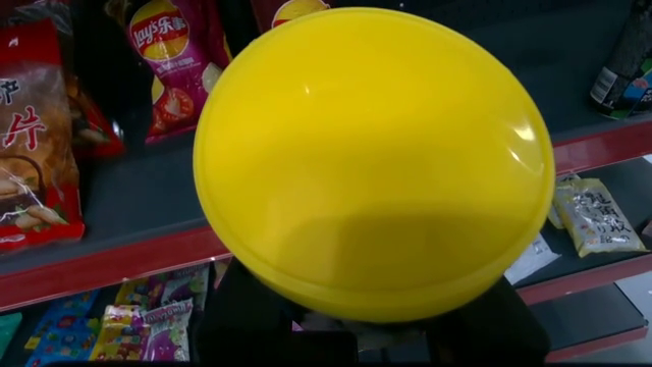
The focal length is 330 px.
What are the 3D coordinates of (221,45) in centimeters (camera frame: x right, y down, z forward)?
(-15.0, -20.7, 46.5)

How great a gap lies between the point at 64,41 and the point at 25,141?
155 millimetres

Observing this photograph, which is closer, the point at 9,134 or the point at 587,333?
the point at 9,134

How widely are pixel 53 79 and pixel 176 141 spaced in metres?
0.154

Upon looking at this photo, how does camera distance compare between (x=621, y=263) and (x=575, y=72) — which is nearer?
(x=575, y=72)

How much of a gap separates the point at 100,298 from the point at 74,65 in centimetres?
53.8

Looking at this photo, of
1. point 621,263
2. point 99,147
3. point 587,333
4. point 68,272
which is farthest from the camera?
point 587,333

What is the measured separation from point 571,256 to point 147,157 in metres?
0.822

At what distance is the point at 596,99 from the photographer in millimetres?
374

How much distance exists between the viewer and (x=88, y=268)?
0.341m

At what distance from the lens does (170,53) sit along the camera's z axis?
15.93 inches

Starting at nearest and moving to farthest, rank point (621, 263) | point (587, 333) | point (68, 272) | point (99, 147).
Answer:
point (68, 272) → point (99, 147) → point (621, 263) → point (587, 333)

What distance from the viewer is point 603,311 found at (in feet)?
3.291

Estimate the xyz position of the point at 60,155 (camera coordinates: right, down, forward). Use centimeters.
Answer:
(-31.2, -4.1, 38.1)

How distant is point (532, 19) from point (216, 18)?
50.8 centimetres

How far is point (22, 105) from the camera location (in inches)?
14.60

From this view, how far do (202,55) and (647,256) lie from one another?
0.922m

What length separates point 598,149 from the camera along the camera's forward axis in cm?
34.5

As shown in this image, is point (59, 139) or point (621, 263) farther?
point (621, 263)

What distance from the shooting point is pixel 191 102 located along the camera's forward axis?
0.427 m

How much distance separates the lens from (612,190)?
0.776 metres

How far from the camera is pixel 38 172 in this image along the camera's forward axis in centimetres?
35.7

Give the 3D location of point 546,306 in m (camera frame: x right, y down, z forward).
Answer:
(0.679, 0.358, 1.010)
